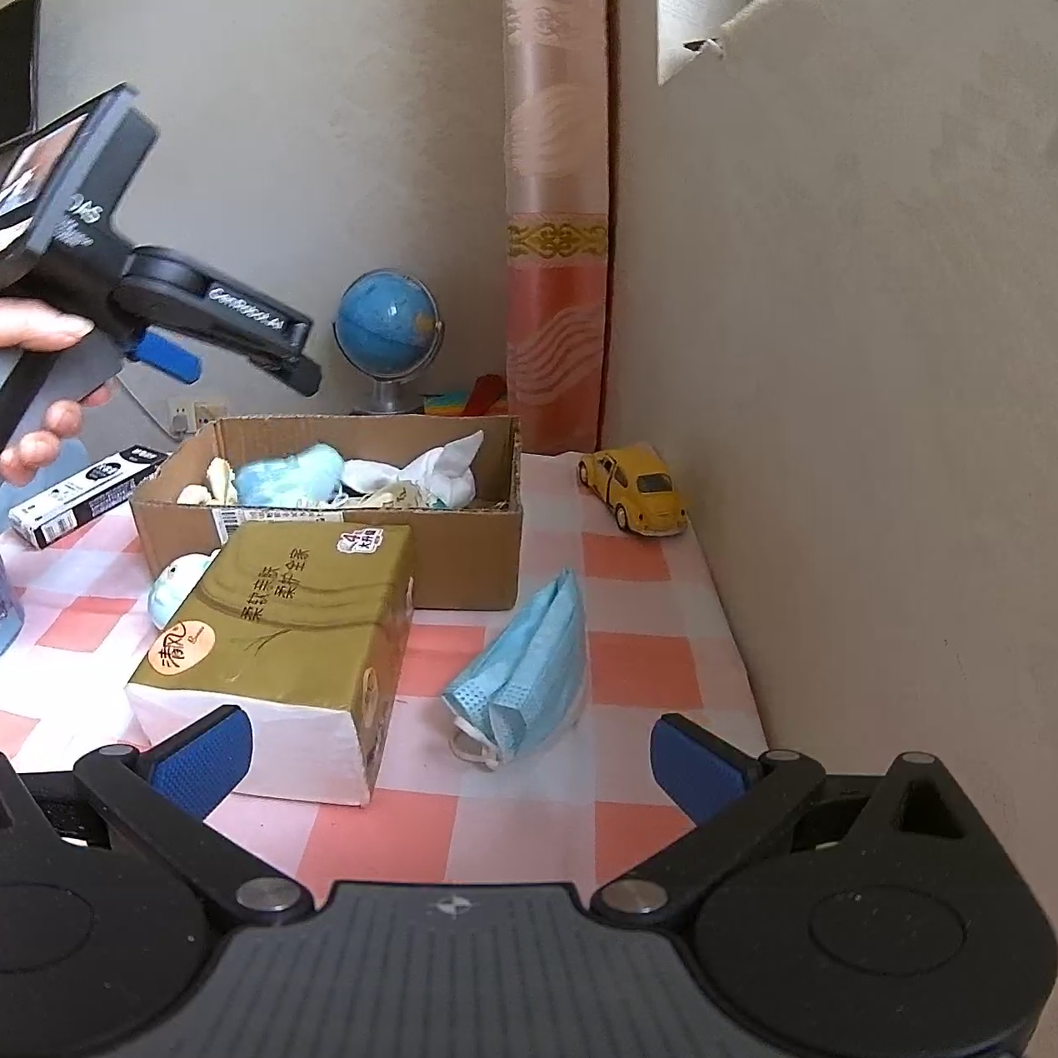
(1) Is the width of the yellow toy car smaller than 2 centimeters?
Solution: No.
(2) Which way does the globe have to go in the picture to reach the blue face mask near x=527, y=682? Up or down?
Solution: Down.
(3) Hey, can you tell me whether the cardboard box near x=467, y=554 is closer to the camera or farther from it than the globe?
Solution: Closer.
